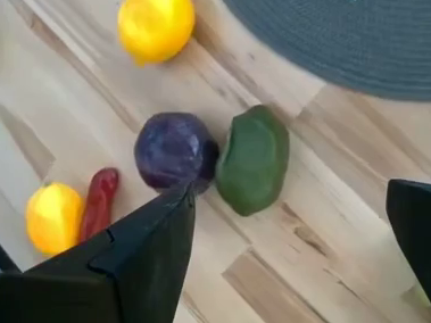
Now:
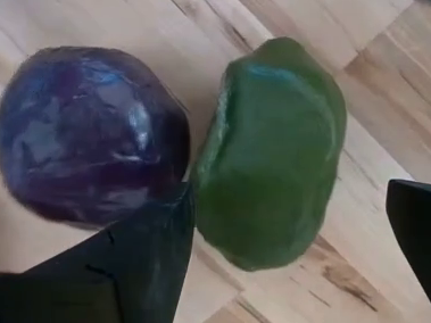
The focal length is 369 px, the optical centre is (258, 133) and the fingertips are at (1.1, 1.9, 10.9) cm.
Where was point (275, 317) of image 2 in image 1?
[270, 260]
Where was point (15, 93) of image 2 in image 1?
[143, 135]
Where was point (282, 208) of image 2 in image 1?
[255, 179]
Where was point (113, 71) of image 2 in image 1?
[184, 122]
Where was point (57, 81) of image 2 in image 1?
[160, 127]
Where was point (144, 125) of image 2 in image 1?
[196, 144]
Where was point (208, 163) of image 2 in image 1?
[222, 161]
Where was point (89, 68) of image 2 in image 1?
[174, 121]
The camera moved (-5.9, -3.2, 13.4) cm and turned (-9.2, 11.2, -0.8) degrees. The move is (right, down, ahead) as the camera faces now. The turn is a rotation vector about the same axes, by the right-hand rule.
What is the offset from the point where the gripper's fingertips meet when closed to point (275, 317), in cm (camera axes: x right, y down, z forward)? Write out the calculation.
Match in image 1: (270, 260)
Lens distortion: small
Without the rotation = (270, 260) rotated by (9.2, -11.2, 0.8) degrees = (197, 197)
Disparity in y = 197 − 317 = -120 px
Pixels from centre = 197 − 133 = 64 px
Depth = (focal length × move down − pixels from centre × move ahead) / disparity = (369 × (-3.2) − 64 × 13.4) / (-120) = (-1180.8 − 857.6) / (-120) = -2038.4 / (-120) = 17.0 cm
Right of the camera = (x − centre x) × depth / focal length = (275 − 258) × 17.0 / 369 = 0.8 cm
Down from the camera = (y − centre y) × depth / focal length = (317 − 133) × 17.0 / 369 = 8.5 cm
From the fingertips = (right, down, depth) − fingertips = (0.8, 8.5, 17.0) − (1.1, 1.9, 10.9) = (-0.3, 6.6, 6.1) cm
Would closing now pinch that exact spot? no
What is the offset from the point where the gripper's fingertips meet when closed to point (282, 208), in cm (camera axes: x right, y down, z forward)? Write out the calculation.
Match in image 1: (255, 179)
Lens distortion: small
Without the rotation = (255, 179) rotated by (9.2, -11.2, 0.8) degrees = (182, 119)
Disparity in x = 182 − 282 = -100 px
Pixels from centre = 182 − 258 = -76 px
Depth = (focal length × move right − pixels from centre × move ahead) / disparity = (369 × (-5.9) − (-76) × 13.4) / (-100) = (-2177.1 − (-1018.4)) / (-100) = -1158.7 / (-100) = 11.6 cm
Right of the camera = (x − centre x) × depth / focal length = (282 − 258) × 11.6 / 369 = 0.8 cm
Down from the camera = (y − centre y) × depth / focal length = (208 − 133) × 11.6 / 369 = 2.4 cm
From the fingertips = (right, down, depth) − fingertips = (0.8, 2.4, 11.6) − (1.1, 1.9, 10.9) = (-0.3, 0.5, 0.7) cm
Would closing now pinch that exact spot? yes
